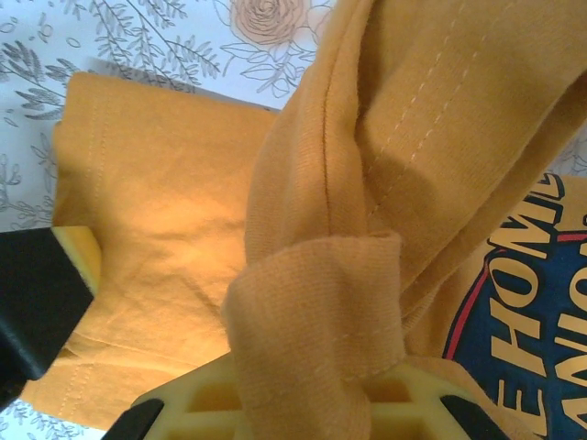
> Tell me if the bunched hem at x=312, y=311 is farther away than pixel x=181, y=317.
No
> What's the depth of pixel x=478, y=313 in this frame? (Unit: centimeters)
14.5 centimeters
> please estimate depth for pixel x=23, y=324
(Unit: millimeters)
129 millimeters
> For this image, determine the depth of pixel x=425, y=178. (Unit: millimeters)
91 millimeters
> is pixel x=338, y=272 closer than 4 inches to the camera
Yes
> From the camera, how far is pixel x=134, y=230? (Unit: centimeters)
18.1 centimeters
